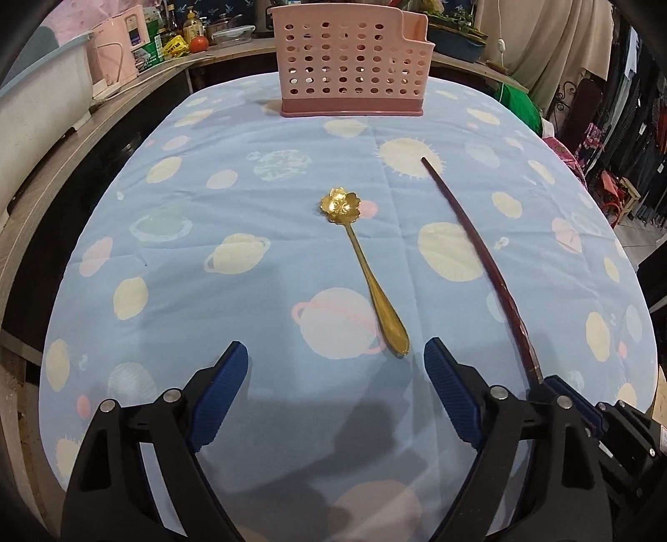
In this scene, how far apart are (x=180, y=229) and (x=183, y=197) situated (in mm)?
40

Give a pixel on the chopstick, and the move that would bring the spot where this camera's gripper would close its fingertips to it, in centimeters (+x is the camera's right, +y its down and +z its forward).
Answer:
(486,258), offset (11.0, -4.4, 3.2)

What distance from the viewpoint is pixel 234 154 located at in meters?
0.224

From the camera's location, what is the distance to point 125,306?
137 millimetres

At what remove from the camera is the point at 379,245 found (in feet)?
0.545

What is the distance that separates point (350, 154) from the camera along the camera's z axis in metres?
0.221

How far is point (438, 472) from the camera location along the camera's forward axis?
0.304ft

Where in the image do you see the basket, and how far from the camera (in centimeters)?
(352,58), 21.1 centimeters

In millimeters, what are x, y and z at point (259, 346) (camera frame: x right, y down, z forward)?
(-41, 41, 130)

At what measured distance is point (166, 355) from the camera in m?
0.123

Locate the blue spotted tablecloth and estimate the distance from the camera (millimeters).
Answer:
(251,208), 183 millimeters

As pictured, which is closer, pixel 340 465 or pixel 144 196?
pixel 340 465

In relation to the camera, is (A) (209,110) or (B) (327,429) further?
(A) (209,110)

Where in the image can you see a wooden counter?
(49,166)

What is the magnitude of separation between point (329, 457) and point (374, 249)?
12.5 cm

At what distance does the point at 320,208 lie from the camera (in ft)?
0.602

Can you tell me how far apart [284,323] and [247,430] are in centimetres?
6.3

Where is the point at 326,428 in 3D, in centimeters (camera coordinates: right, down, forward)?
(-0.4, 7.7, 10.9)

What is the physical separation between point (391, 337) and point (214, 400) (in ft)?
0.301

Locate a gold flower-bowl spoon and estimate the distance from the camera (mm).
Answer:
[367,271], 155 mm

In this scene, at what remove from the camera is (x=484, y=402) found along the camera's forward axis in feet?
0.214

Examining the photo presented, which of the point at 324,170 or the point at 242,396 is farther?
the point at 324,170
